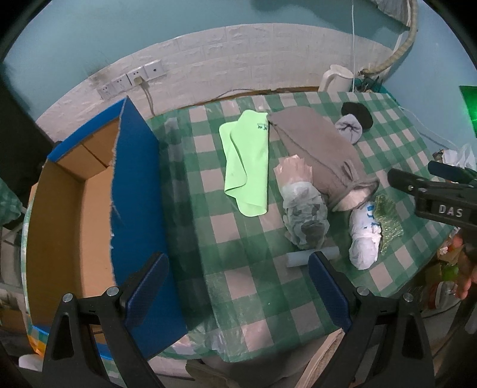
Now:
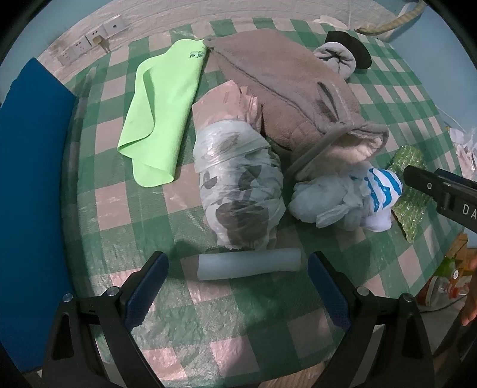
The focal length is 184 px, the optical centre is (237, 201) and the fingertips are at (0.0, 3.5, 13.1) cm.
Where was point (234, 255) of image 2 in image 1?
[306, 251]
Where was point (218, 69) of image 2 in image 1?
[278, 140]
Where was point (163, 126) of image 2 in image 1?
[254, 179]
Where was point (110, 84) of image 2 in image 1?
[199, 139]
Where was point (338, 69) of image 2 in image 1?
[351, 136]
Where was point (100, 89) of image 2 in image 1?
[191, 142]
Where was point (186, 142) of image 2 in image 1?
[269, 189]
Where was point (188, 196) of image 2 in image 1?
[275, 222]
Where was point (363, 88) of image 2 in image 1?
[367, 144]
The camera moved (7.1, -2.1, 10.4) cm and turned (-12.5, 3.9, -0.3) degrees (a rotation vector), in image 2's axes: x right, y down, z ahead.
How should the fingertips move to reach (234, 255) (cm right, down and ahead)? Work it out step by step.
Same point in image 1: (306, 251)
Lens distortion: too large to triangulate
Estimated depth ~ 11.4 cm
Right of the camera ~ -0.2 cm
Down from the camera ~ 3.5 cm
From the fingertips = (right, down, depth) - fingertips = (-0.2, 3.5, 11.4) - (0.0, 3.5, 13.1) = (-0.2, 0.0, -1.7) cm
Is that point where the fingertips would close? yes
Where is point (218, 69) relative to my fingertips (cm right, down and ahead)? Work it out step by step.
Same point in image 1: (278, 140)
Lens distortion: too large to triangulate
Estimated depth ~ 16.1 cm
Right of the camera ~ -2.1 cm
Down from the camera ~ -14.2 cm
From the fingertips = (right, down, depth) - fingertips = (-2.1, -14.2, 16.1) - (0.0, 3.5, 13.1) = (-2.1, -17.7, 3.0) cm
Is that point where the fingertips would close? no
